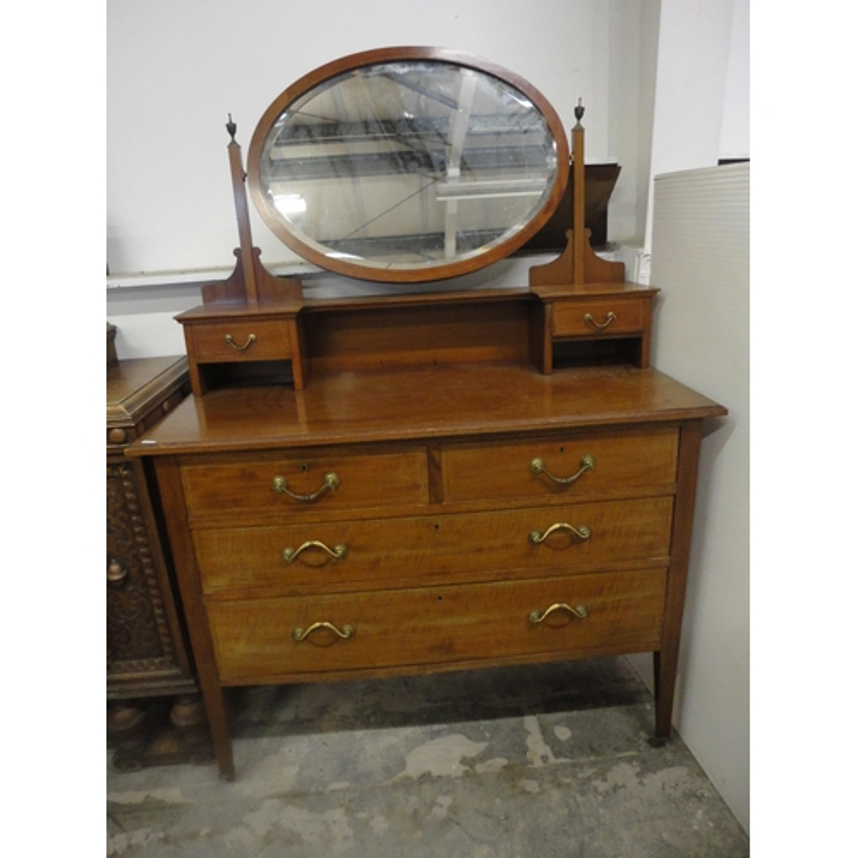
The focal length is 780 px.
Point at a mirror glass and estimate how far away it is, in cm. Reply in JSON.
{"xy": [409, 165], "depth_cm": 176.8}
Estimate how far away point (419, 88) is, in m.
1.718
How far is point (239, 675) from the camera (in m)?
1.671
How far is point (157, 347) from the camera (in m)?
1.999
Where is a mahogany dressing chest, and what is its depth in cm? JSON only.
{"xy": [421, 409], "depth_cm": 159.0}
